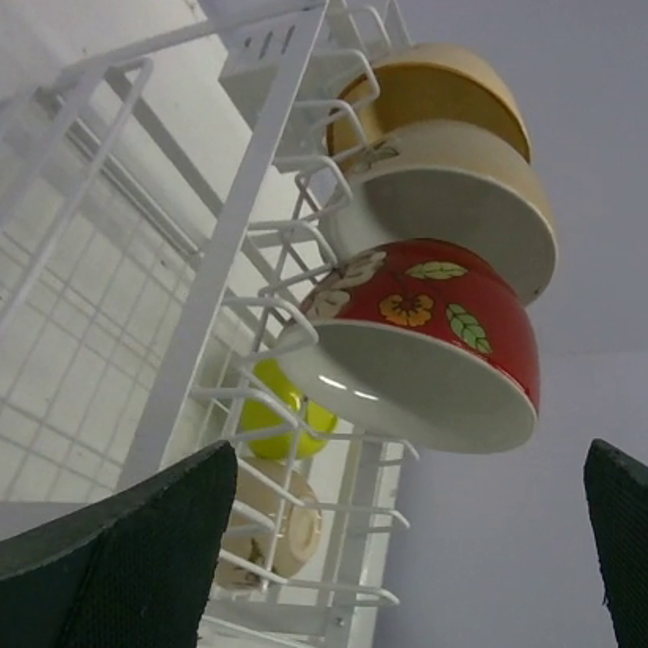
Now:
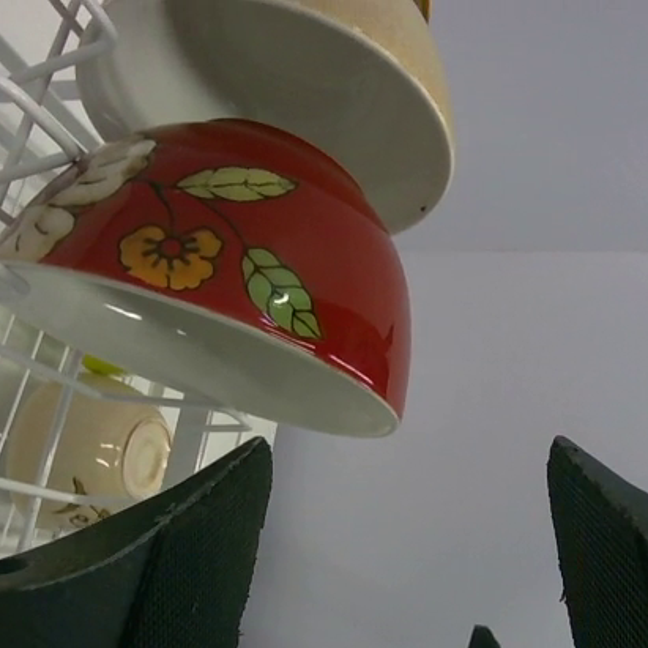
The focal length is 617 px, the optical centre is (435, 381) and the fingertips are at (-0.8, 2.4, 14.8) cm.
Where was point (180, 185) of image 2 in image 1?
[406, 272]
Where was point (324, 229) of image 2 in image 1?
[486, 294]
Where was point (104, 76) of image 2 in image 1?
[332, 227]
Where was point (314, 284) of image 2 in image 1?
[485, 323]
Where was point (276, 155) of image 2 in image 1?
[453, 255]
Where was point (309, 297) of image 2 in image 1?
[483, 330]
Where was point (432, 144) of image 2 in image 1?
[542, 245]
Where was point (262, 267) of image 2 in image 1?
[457, 313]
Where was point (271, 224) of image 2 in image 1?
[458, 291]
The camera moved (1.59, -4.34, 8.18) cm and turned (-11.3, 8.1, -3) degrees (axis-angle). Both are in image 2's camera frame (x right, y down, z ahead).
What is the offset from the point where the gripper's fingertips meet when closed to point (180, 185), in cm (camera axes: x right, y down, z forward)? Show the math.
Match in image 1: (406, 272)
Lens distortion: small
Corrected for the turn = (406, 272) rotated by (11.3, -8.1, 3) degrees = (322, 133)
Parallax in x = 322 - 180 = 142 px
Pixels from centre = 322 - 435 = -113 px
Depth = (focal length × move right - pixels from centre × move ahead) / parallax = (617 × 1.59 - (-113) × 8.18) / 142 = (981.03 - (-924.34)) / 142 = 1905.37 / 142 = 13.4 cm
Right of the camera = (x - centre x) × depth / focal length = (180 - 435) × 13.4 / 617 = -5.5 cm
Down from the camera = (y - centre y) × depth / focal length = (185 - 381) × 13.4 / 617 = -4.3 cm
From the fingertips = (right, down, depth) - fingertips = (-5.5, -4.3, 13.4) - (-0.8, 2.4, 14.8) = (-4.7, -6.7, -1.4) cm
Would the fingertips close on that exact spot? no
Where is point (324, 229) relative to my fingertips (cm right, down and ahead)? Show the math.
Match in image 1: (486, 294)
Lens distortion: small
Corrected for the turn = (486, 294) rotated by (11.3, -8.1, 3) degrees = (407, 165)
Parallax in x = 407 - 324 = 83 px
Pixels from centre = 407 - 435 = -28 px
Depth = (focal length × move right - pixels from centre × move ahead) / parallax = (617 × 1.59 - (-28) × 8.18) / 83 = (981.03 - (-229.04)) / 83 = 1210.07 / 83 = 14.6 cm
Right of the camera = (x - centre x) × depth / focal length = (324 - 435) × 14.6 / 617 = -2.6 cm
Down from the camera = (y - centre y) × depth / focal length = (229 - 381) × 14.6 / 617 = -3.6 cm
From the fingertips = (right, down, depth) - fingertips = (-2.6, -3.6, 14.6) - (-0.8, 2.4, 14.8) = (-1.8, -6.0, -0.2) cm
Would the fingertips close on that exact spot? no
